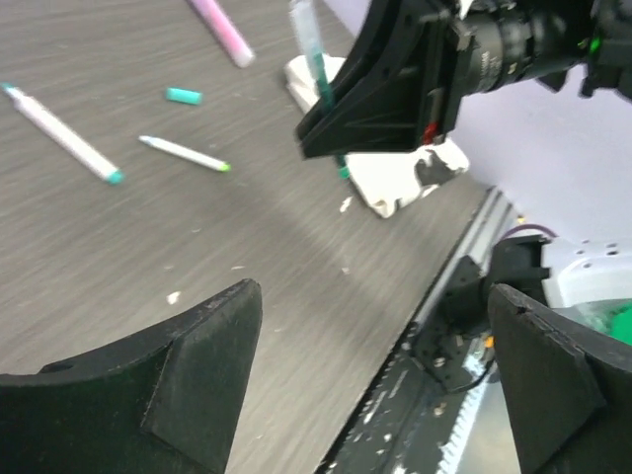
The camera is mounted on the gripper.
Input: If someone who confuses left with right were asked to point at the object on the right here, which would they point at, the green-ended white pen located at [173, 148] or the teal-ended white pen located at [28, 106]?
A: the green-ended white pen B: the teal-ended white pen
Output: B
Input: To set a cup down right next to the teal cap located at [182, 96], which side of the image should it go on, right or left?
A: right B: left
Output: B
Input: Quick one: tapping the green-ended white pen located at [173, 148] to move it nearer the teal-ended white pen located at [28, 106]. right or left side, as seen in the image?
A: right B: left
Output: A
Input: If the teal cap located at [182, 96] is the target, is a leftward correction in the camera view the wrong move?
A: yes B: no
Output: B
